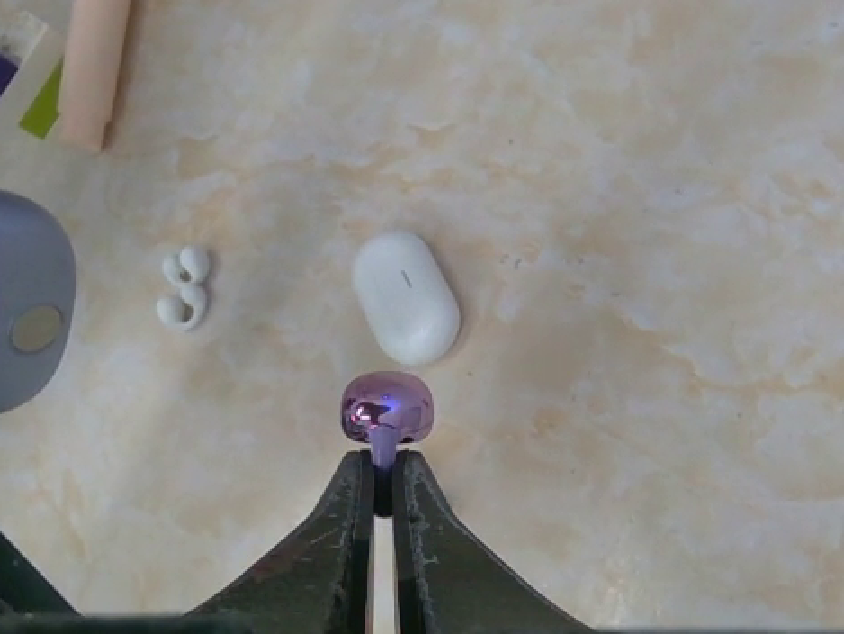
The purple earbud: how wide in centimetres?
approximately 1.6 centimeters
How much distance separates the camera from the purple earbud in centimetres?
approximately 14.3 centimeters
